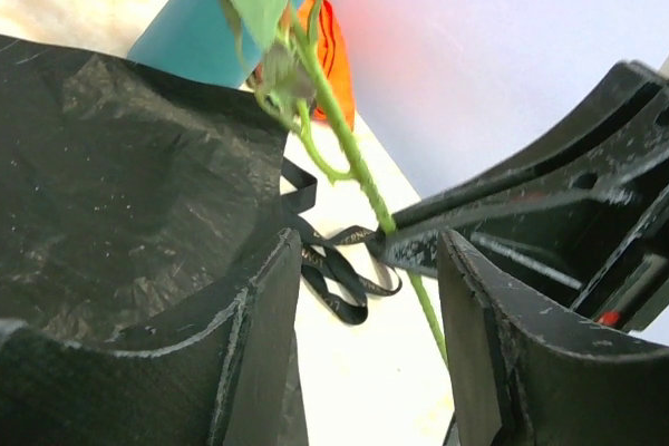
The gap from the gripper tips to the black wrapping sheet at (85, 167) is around 30.1 cm.
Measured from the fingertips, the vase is 32.4 cm away.
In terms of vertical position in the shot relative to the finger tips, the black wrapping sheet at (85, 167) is further up.
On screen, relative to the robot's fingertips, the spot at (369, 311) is lower.
